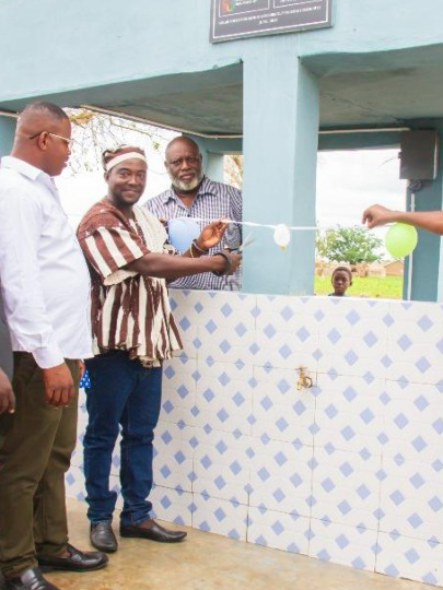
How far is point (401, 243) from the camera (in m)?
3.58
